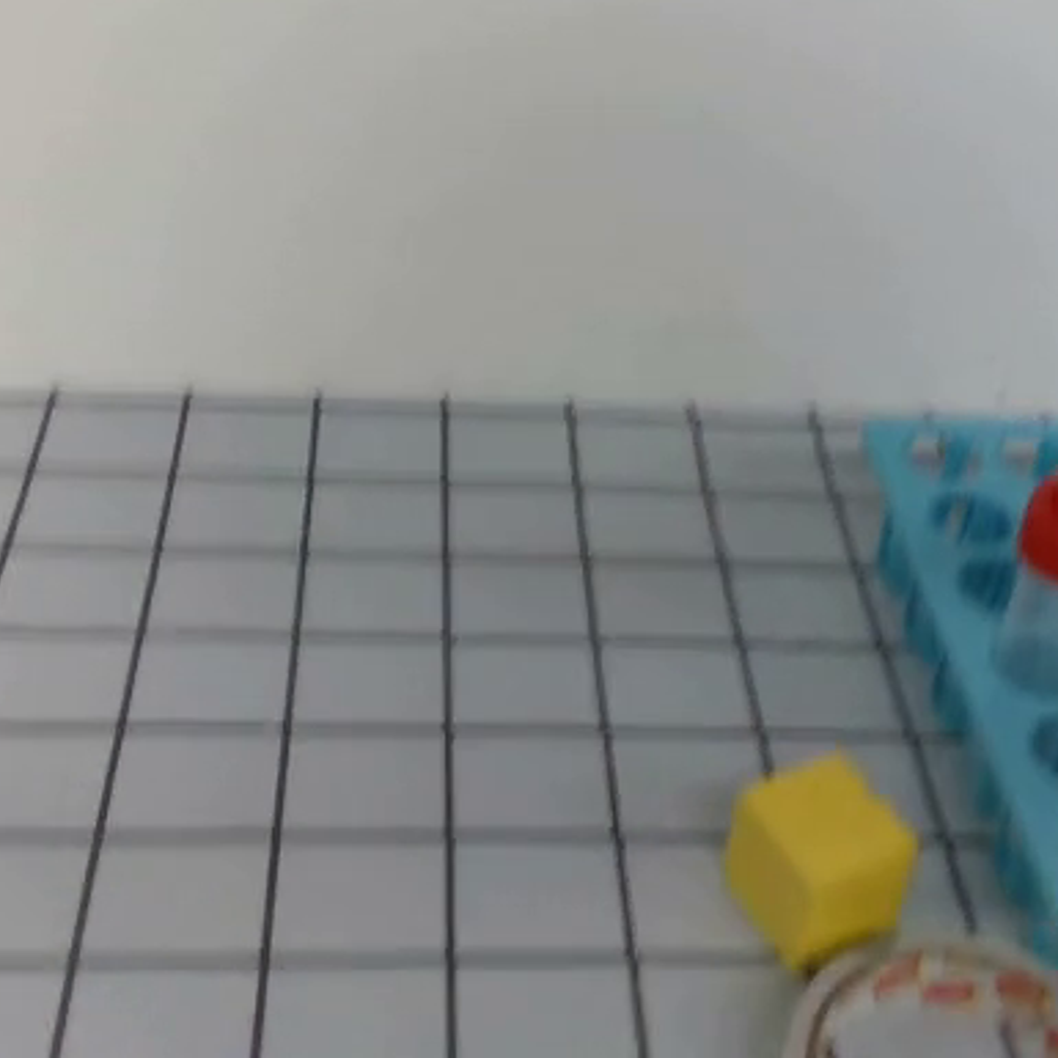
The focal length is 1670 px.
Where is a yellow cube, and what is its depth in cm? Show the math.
Location: (820, 853)
Endpoints: (761, 781), (875, 933)
Span in pixels = √((875 - 761)² + (933 - 781)²) = 190 px
Physical span ≈ 5.3 cm
Depth = focal length × physical span / span in pixels = 1670 × 5.3 / 190 = 46.6 cm
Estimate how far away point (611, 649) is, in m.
0.58
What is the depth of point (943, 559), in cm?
54.8
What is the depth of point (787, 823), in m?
0.47
